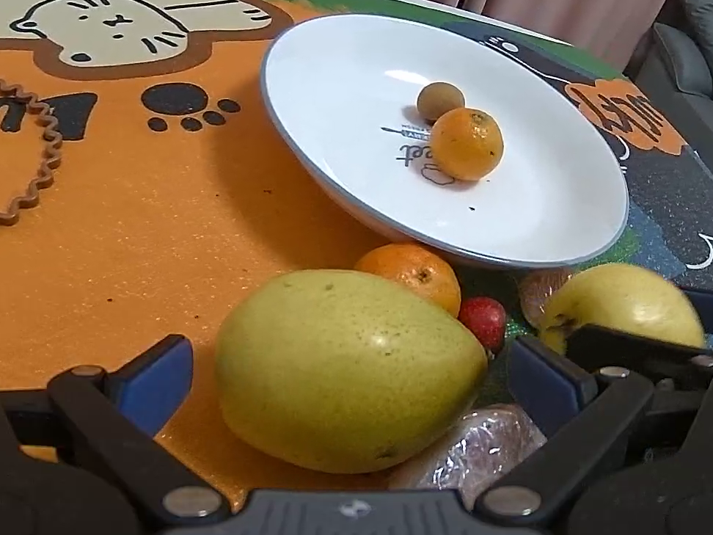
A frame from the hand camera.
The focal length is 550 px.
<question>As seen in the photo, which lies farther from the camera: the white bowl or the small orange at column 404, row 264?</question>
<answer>The white bowl.</answer>
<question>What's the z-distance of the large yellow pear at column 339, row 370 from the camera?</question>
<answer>13.5 cm.</answer>
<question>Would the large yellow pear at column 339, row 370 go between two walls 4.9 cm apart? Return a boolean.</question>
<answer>False</answer>
